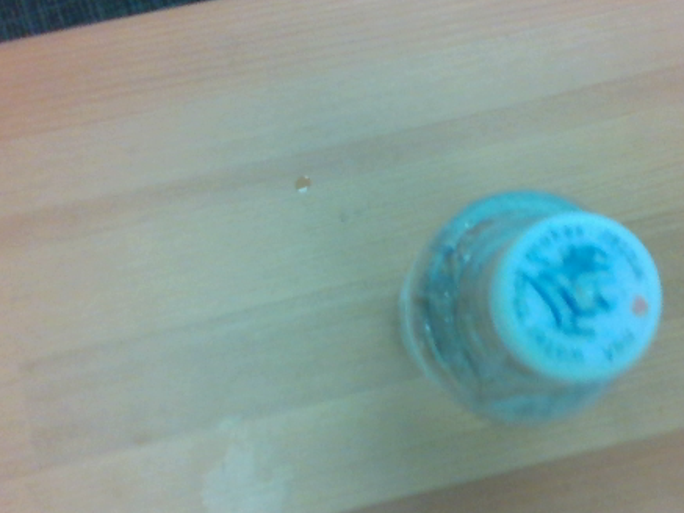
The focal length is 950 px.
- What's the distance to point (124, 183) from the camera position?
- around 39.3 centimeters
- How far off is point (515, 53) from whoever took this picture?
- around 39.5 centimeters
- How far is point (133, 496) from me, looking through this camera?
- around 38.2 centimeters
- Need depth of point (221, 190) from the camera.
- around 39.2 centimeters
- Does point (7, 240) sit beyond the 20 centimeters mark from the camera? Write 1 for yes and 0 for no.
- 1
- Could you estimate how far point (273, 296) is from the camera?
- around 38.8 centimeters
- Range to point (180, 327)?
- around 38.8 centimeters
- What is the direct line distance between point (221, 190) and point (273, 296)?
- around 4.8 centimeters
